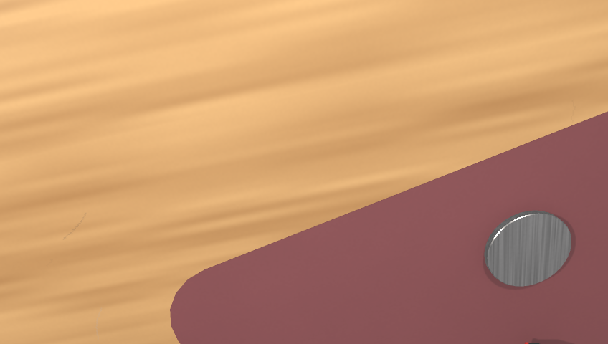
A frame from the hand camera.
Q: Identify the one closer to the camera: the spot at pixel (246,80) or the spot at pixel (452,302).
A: The spot at pixel (246,80)
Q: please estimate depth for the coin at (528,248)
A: Approximately 9.8cm
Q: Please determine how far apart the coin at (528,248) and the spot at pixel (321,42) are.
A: Approximately 7.0cm
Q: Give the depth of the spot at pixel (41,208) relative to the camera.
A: Approximately 9.1cm
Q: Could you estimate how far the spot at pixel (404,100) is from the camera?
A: Approximately 8.6cm
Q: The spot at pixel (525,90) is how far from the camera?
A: Approximately 8.7cm
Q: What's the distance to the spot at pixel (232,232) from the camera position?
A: Approximately 9.6cm
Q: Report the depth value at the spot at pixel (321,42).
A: Approximately 8.1cm
